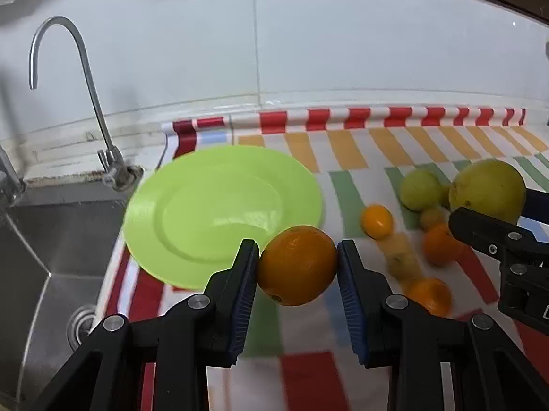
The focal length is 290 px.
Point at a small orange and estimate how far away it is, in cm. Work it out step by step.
Location: (375, 218)
Endpoints: (365, 233), (388, 210)
Apparent size = √((388 - 365)² + (233 - 210)²) = 33 px
Real size ≈ 3.2 cm
Distance = focal length × real size / apparent size = 290 × 3.2 / 33 = 28.1 cm
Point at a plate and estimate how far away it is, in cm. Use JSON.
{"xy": [188, 218], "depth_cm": 30.3}
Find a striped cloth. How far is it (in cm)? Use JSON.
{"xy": [296, 401], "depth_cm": 16.1}
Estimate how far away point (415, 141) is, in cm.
44.8
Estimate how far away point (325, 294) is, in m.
0.24
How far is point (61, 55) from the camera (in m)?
0.33
